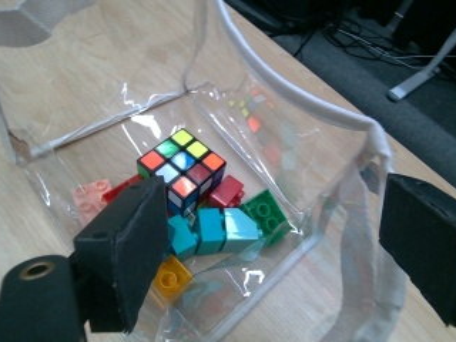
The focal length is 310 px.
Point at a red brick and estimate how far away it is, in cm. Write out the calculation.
Position in the image: (227, 191)
Opposite edges: (215, 188), (239, 200)
Apparent size = √((239 - 215)² + (200 - 188)²) = 27 px
True size ≈ 2.7 cm
Distance = focal length × true size / apparent size = 310 × 2.7 / 27 = 31.0 cm
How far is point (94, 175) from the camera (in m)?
0.30
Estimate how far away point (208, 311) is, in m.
0.26
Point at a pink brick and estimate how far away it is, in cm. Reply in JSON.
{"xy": [90, 195], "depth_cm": 27.2}
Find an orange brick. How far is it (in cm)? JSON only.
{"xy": [171, 274], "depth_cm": 25.1}
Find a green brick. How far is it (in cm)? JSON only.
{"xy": [268, 214], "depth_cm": 30.5}
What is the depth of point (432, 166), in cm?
138.3
